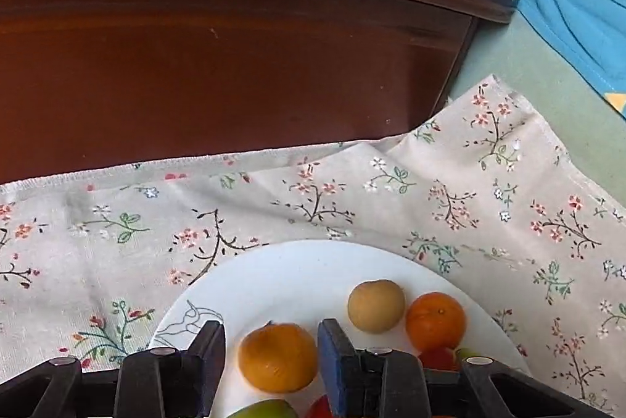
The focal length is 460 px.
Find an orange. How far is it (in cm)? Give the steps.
Position in the image: (279, 358)
Opposite edges: (277, 323), (277, 393)
Apparent size = 393 - 323 = 70 px
Physical size ≈ 2.8 cm
Distance from the camera = focal length × physical size / apparent size = 460 × 2.8 / 70 = 18.4 cm
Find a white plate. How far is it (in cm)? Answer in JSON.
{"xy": [303, 283], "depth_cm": 23.8}
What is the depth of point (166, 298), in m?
0.22
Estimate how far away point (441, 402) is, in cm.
9.2
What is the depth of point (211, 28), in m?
0.23
